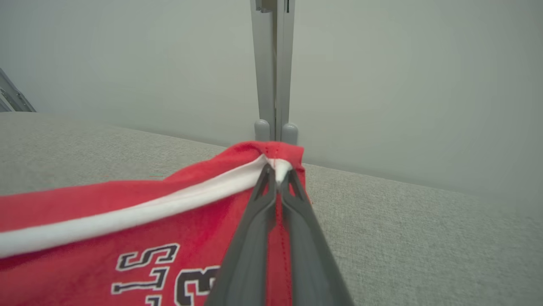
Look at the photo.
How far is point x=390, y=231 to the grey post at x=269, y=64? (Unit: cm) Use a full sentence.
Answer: The actual distance between point x=390, y=231 and the grey post at x=269, y=64 is close to 37.4 cm.
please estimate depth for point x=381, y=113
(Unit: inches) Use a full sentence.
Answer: Relative to the camera, point x=381, y=113 sits at a depth of 16.9 in.
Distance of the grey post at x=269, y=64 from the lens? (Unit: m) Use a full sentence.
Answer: From the viewpoint of this photo, the grey post at x=269, y=64 is 0.433 m away.
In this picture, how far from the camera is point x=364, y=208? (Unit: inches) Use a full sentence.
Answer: From the viewpoint of this photo, point x=364, y=208 is 7.5 in away.
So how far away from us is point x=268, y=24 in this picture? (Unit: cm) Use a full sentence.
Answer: Point x=268, y=24 appears at a camera distance of 38.7 cm.
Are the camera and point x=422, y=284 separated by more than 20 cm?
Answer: Nope
